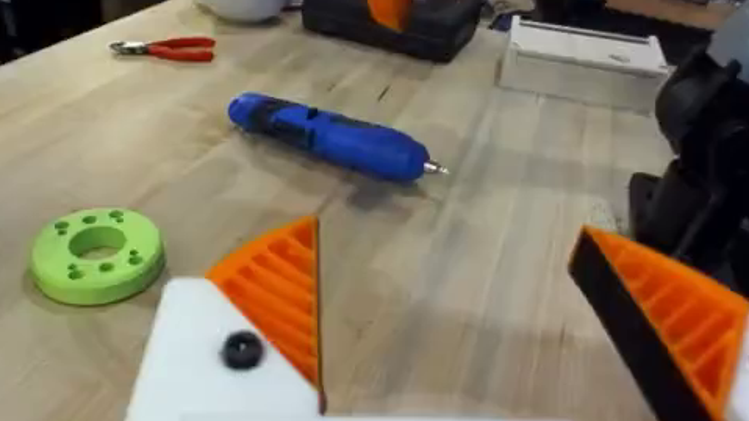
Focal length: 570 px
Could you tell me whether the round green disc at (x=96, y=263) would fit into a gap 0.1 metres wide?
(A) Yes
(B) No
A
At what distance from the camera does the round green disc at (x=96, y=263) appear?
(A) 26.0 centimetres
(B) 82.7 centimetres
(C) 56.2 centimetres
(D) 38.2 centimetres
D
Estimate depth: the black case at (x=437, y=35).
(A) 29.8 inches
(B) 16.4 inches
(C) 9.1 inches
A
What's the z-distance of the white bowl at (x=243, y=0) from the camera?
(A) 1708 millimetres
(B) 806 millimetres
B
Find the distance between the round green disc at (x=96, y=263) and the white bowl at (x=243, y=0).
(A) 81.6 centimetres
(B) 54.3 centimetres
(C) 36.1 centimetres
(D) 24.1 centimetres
B
